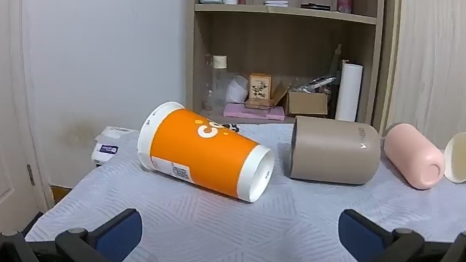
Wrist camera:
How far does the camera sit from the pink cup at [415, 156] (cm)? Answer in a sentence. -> The camera is separated from the pink cup at [415, 156] by 34.6 cm.
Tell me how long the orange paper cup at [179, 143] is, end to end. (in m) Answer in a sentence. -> Tip to tip, the orange paper cup at [179, 143] measures about 0.155 m.
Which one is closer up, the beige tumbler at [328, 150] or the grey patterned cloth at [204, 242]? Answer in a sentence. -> In this photo, of the beige tumbler at [328, 150] and the grey patterned cloth at [204, 242], the one closer to the camera is the grey patterned cloth.
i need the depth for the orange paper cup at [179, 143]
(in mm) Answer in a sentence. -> Looking through the camera, the orange paper cup at [179, 143] is about 324 mm away.
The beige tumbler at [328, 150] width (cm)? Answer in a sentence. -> To grasp the beige tumbler at [328, 150], the gripper must open about 7.3 cm.
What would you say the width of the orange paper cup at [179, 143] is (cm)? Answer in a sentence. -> For the orange paper cup at [179, 143], the width is 7.0 cm.
